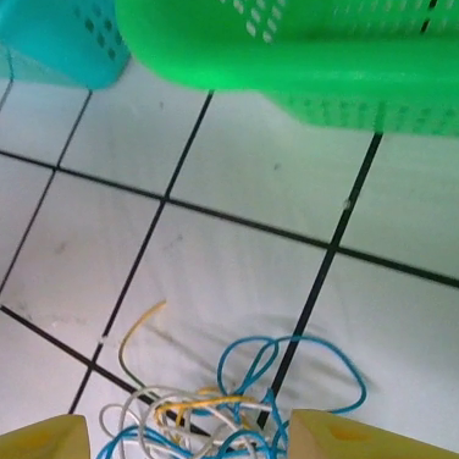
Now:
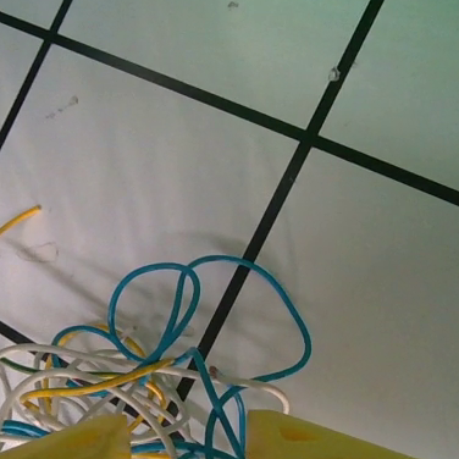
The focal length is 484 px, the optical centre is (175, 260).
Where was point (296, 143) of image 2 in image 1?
[324, 251]
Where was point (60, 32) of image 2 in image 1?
[171, 195]
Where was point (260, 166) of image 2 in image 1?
[302, 269]
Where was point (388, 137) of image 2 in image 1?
[388, 241]
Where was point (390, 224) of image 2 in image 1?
[395, 301]
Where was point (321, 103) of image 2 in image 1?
[339, 223]
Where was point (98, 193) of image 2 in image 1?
[197, 296]
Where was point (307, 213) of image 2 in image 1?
[336, 298]
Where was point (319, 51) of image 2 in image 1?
[335, 190]
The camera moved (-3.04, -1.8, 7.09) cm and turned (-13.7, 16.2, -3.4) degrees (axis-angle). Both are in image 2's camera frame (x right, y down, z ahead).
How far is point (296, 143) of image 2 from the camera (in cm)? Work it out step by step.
Match in image 1: (324, 251)
Lens distortion: small
With the camera's turn undone = (324, 251) rotated by (13.7, -16.2, 3.4) degrees = (188, 140)
Disparity in x = 188 - 296 = -108 px
Pixels from centre = 188 - 175 = 13 px
Depth = (focal length × move right - pixels from centre × move ahead) / disparity = (484 × (-3.04) - 13 × 7.09) / (-108) = (-1471.36 - 92.17) / (-108) = -1563.53 / (-108) = 14.5 cm
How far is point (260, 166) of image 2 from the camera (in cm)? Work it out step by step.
Match in image 1: (302, 269)
Lens distortion: small
With the camera's turn undone = (302, 269) rotated by (13.7, -16.2, 3.4) degrees = (166, 156)
Disparity in x = 166 - 260 = -94 px
Pixels from centre = 166 - 175 = -9 px
Depth = (focal length × move right - pixels from centre × move ahead) / disparity = (484 × (-3.04) - (-9) × 7.09) / (-94) = (-1471.36 - (-63.81)) / (-94) = -1407.55 / (-94) = 15.0 cm
